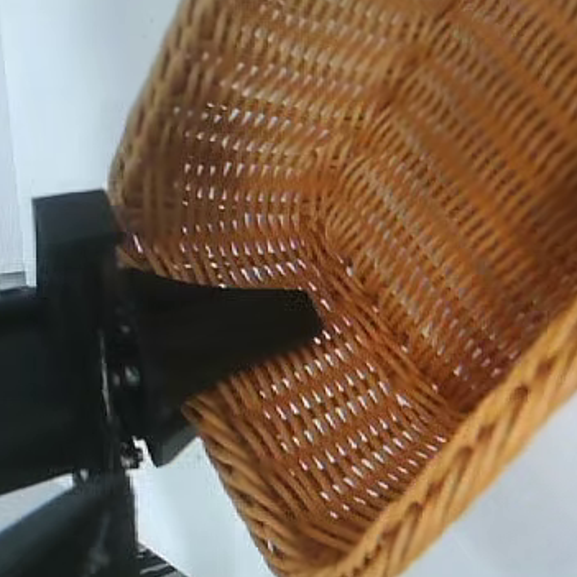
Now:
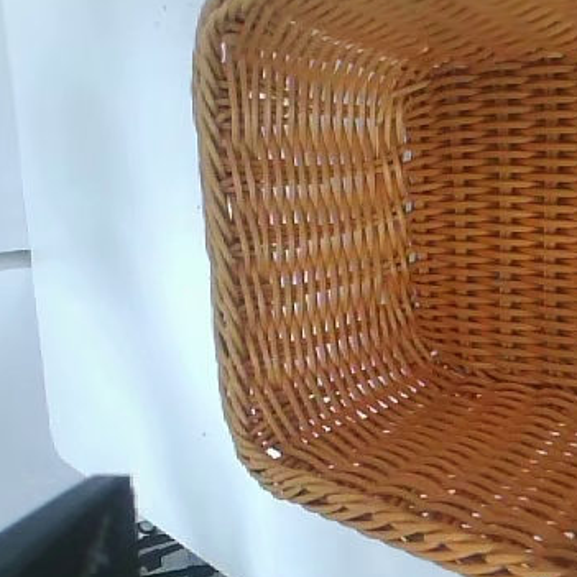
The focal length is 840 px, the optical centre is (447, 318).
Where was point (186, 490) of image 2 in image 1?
[175, 515]
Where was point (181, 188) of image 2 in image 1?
hidden
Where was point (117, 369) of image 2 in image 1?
hidden
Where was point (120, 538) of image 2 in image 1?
on the gripper
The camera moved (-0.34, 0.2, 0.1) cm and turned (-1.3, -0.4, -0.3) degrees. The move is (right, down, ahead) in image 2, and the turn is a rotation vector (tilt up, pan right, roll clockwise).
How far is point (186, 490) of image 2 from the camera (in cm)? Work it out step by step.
Same point in image 1: (175, 515)
Lens distortion: small
Corrected for the turn = (175, 515) rotated by (1.3, 0.4, 0.3) degrees = (182, 493)
Shift in x = 182 - 186 = -4 px, too small to triangulate
Depth ≈ 56.0 cm
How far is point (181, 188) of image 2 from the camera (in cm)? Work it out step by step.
Same point in image 1: hidden, so can't triangulate
Depth ≈ 51.0 cm
